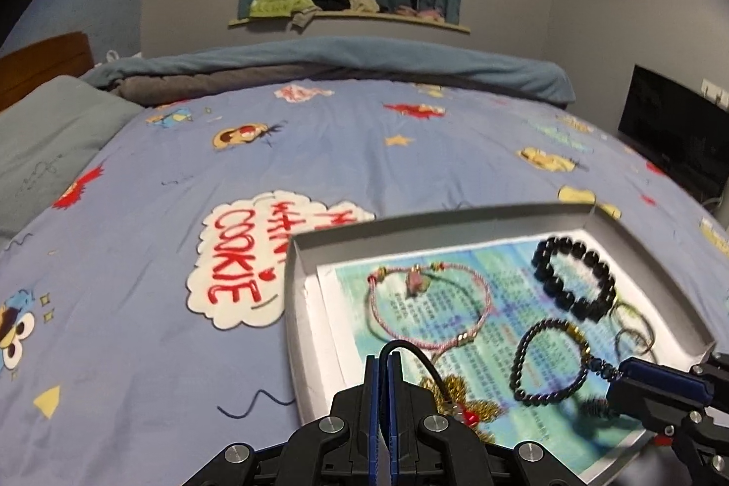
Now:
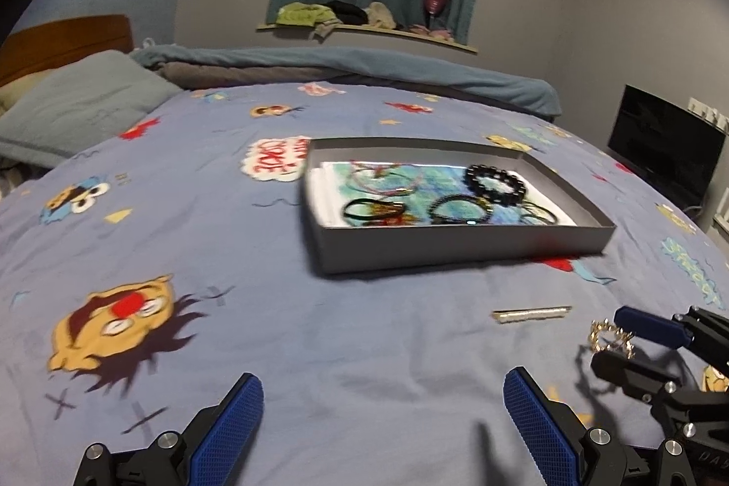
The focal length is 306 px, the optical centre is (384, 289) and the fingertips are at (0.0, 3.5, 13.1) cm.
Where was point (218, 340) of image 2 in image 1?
out of view
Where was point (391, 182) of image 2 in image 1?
[438, 305]
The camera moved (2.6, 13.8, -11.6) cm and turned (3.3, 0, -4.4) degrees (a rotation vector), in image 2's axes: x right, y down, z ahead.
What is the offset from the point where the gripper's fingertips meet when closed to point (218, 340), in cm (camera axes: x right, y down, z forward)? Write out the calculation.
Same point in image 1: out of view, so can't triangulate
Depth by eye ≈ 14.1 cm
Right of the camera ≈ -8.6 cm
Down from the camera ≈ 2.7 cm
From the fingertips = (right, down, depth) − fingertips = (-8.6, 2.7, 14.1) − (0.0, 3.5, 13.1) = (-8.6, -0.8, 1.0) cm
Between the fingers? no
